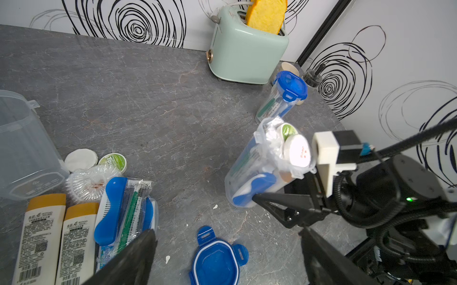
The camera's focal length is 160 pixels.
- Looking at this frame, should the TCP go left to align with the blue lid at 292,86? Yes or no?
= No.
- the container at 42,166 less than 70 cm from the end effector fingertips
Yes or no?
= Yes.
- How far does the arm still need to advance before the fingertips are even with the blue lid at 292,86? [centimetres] Leave out the unit.
= 35
